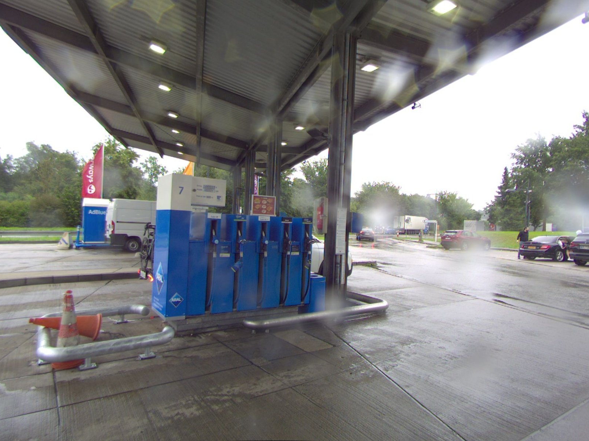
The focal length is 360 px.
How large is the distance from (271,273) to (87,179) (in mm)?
24701

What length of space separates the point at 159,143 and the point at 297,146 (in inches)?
318

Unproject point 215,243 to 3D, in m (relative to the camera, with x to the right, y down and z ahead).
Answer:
(-1.08, 0.31, 4.88)

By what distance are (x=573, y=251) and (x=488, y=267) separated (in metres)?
7.49

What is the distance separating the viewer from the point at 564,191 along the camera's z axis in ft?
161

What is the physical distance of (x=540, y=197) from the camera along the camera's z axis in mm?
49858

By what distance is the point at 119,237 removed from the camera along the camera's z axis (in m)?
16.4

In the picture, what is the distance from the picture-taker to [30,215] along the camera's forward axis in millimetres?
36636

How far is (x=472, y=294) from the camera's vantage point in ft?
26.0

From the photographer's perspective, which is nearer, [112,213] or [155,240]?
[155,240]

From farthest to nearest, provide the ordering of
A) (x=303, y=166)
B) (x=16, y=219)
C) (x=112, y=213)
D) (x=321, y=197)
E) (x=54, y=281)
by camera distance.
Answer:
(x=303, y=166) > (x=16, y=219) > (x=112, y=213) > (x=54, y=281) > (x=321, y=197)

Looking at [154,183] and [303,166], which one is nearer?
[154,183]

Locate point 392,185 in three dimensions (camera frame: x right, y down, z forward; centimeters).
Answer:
(2121, -729, 7980)

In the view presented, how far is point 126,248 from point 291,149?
9.56 m

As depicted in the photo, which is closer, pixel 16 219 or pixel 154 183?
pixel 154 183

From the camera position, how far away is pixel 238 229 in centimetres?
507

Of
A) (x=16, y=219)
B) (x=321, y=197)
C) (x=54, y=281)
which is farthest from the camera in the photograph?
(x=16, y=219)

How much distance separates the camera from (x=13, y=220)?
3568 cm

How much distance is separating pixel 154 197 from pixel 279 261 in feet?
6.71

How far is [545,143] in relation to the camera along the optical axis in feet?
167

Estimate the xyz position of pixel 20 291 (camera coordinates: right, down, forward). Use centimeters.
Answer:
(-539, 134, 684)

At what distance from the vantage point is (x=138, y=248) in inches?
306

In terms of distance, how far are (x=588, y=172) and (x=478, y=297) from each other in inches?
2131
